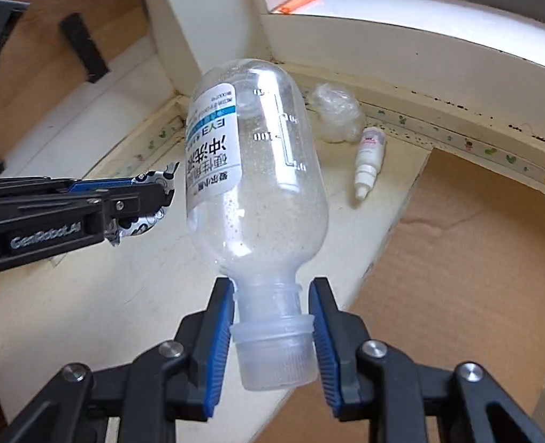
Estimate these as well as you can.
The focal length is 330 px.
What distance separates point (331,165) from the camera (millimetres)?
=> Roughly 314 millimetres.
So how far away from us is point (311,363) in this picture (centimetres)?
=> The depth is 10.2 centimetres.
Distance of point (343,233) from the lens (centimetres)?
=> Around 26.8 centimetres.
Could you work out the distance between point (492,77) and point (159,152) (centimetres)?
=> Just about 39.0 centimetres.
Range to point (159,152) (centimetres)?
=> 40.6 centimetres or so.
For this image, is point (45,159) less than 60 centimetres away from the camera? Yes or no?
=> yes
